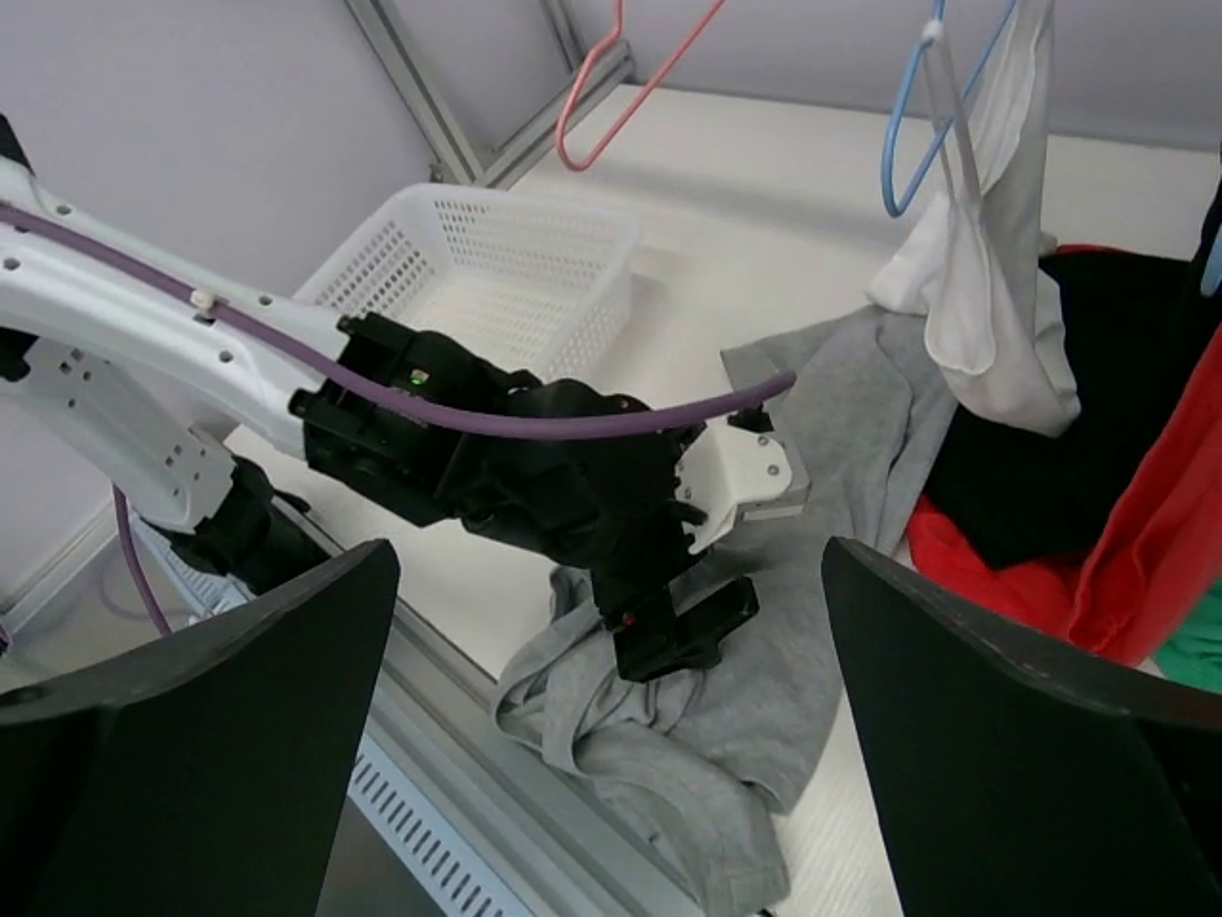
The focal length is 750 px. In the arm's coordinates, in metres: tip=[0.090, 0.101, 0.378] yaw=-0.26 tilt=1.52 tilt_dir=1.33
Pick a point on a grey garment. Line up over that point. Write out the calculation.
Grey garment: at (694, 753)
Where the gripper would land: (810, 856)
Error right in the image ≈ -0.063 m
Error up in the image ≈ 0.060 m
Image right, in the arm's axes = (cos(yaw), sin(yaw)) = (cos(-0.26), sin(-0.26)) = (0.966, -0.257)
Image up, in the arm's axes = (-sin(yaw), cos(yaw)) = (0.257, 0.966)
Move = error right × image right + error up × image up = -0.063 × (0.966, -0.257) + 0.060 × (0.257, 0.966) = (-0.045, 0.074) m
Goal = tip + move = (0.090, 0.101) + (-0.045, 0.074) = (0.045, 0.175) m
Distance to move = √((-0.045)² + 0.074²) = 0.087 m
Lined up already (within 0.02 m)? 0.087 ≥ 0.02, so no
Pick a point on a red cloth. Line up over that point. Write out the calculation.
Red cloth: at (1117, 602)
Where the gripper would land: (810, 856)
Error right in the image ≈ 0.177 m
Error up in the image ≈ 0.090 m
Image right, in the arm's axes = (cos(yaw), sin(yaw)) = (cos(-0.26), sin(-0.26)) = (0.966, -0.257)
Image up, in the arm's axes = (-sin(yaw), cos(yaw)) = (0.257, 0.966)
Move = error right × image right + error up × image up = 0.177 × (0.966, -0.257) + 0.090 × (0.257, 0.966) = (0.194, 0.041) m
Goal = tip + move = (0.090, 0.101) + (0.194, 0.041) = (0.284, 0.142) m
Distance to move = √(0.194² + 0.041²) = 0.198 m
Lined up already (within 0.02 m)? 0.198 ≥ 0.02, so no
